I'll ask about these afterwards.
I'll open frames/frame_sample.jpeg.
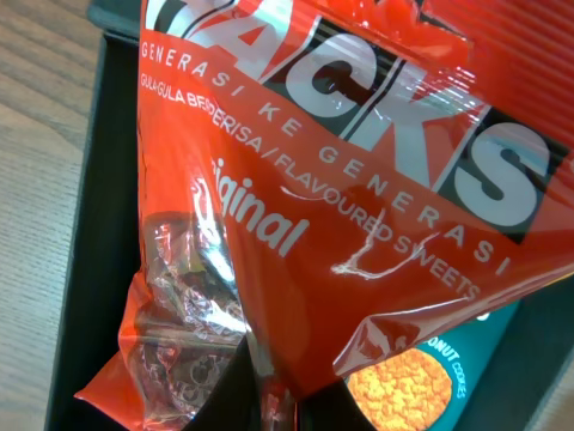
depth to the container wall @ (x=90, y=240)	153 millimeters
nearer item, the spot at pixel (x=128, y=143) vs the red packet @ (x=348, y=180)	the red packet @ (x=348, y=180)
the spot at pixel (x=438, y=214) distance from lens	76 millimeters
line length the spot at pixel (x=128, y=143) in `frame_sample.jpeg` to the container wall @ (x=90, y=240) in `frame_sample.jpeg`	43 millimeters
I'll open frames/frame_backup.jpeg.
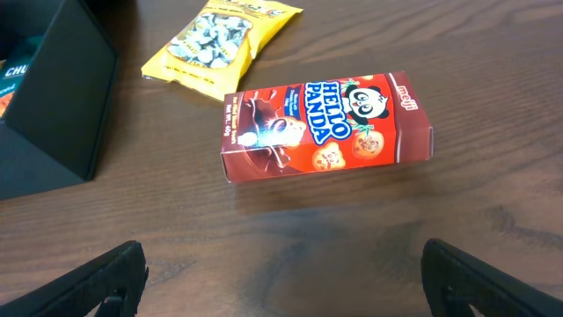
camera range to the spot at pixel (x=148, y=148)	256 millimeters
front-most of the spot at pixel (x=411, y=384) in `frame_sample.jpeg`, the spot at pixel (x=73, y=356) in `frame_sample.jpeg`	the spot at pixel (x=73, y=356) in `frame_sample.jpeg`
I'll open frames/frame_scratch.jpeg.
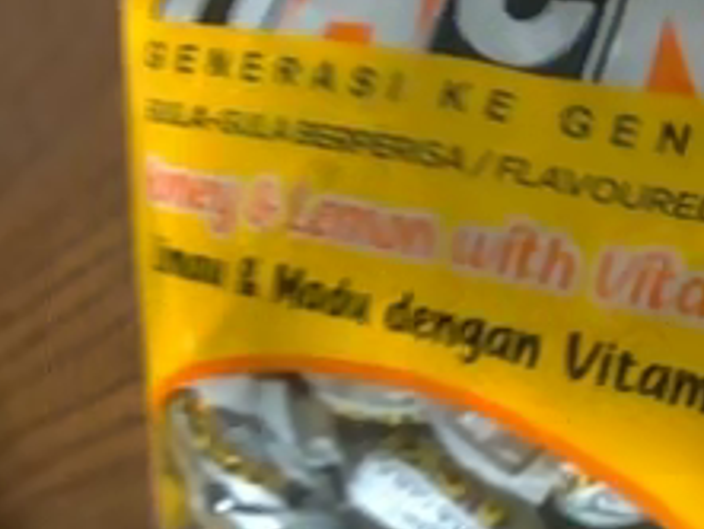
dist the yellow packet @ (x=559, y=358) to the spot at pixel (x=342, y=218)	28 millimeters
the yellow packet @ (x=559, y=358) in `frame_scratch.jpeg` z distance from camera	98 millimeters
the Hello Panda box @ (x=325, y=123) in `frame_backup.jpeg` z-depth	193 millimeters
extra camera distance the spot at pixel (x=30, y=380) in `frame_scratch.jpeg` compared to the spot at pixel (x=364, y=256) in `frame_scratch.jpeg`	78 millimeters
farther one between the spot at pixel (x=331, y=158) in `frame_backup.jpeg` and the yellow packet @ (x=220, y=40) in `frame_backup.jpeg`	the yellow packet @ (x=220, y=40) in `frame_backup.jpeg`
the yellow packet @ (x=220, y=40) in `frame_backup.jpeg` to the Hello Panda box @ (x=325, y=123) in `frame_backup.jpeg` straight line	165 millimeters
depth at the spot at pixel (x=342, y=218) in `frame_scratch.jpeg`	112 millimeters
